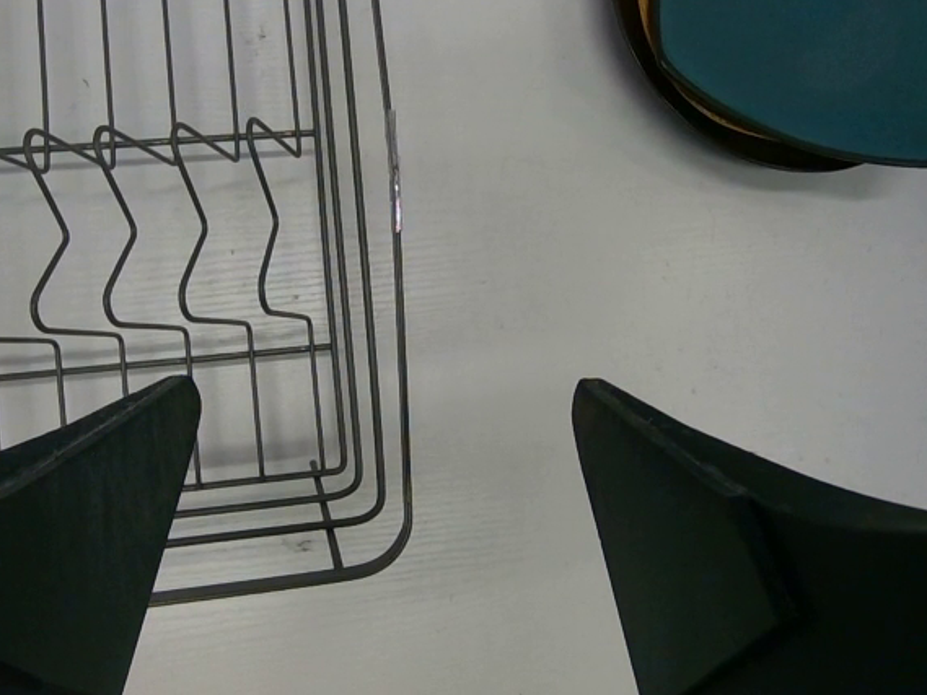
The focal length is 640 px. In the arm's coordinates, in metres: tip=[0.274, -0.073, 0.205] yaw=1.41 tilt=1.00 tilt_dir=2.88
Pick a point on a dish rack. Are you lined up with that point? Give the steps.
Dish rack: pixel (149, 189)
Where the gripper would land if it went straight down: (346, 387)
Error right in the image ~ -0.104 m
Error up in the image ~ 0.102 m
Image right, in the arm's axes = (cos(yaw), sin(yaw)) = (cos(1.41), sin(1.41)) = (0.160, 0.987)
Image up, in the arm's axes = (-sin(yaw), cos(yaw)) = (-0.987, 0.160)
Move = error right * image right + error up * image up = -0.104 * (0.160, 0.987) + 0.102 * (-0.987, 0.160) = (-0.117, -0.086) m
Goal = tip + move = (0.274, -0.073) + (-0.117, -0.086) = (0.157, -0.159) m
Length of the move = sqrt((-0.117)**2 + (-0.086)**2) = 0.145 m
Lined up (within 0.02 m)? 0.145 >= 0.02, so no
